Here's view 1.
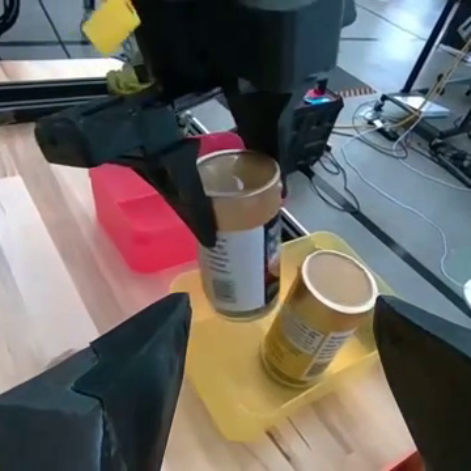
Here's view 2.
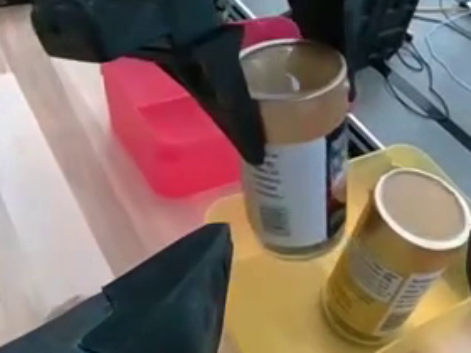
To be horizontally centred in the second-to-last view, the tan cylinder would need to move left.
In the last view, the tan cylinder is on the right.
